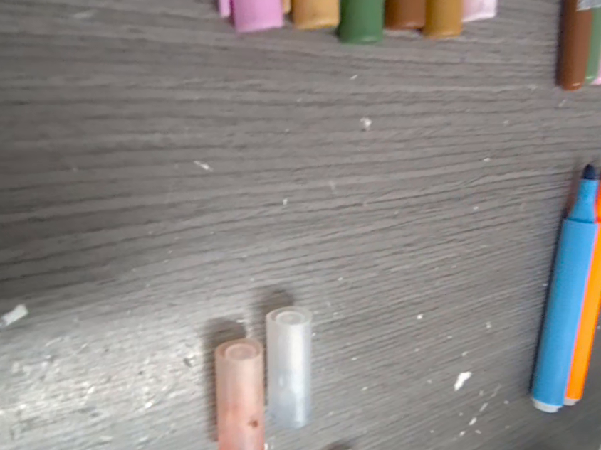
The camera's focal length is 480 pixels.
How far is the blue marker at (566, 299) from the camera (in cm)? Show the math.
True span ≈ 12.1 cm
Opposite edges: (545, 410), (592, 166)
Span in the image = √((592 - 545)² + (410 - 166)²) = 248 px
Depth = focal length · true span / span in the image = 480 · 12.1 / 248 = 23.4 cm
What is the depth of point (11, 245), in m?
0.118
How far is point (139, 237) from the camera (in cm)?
13.4
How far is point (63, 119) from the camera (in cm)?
11.8
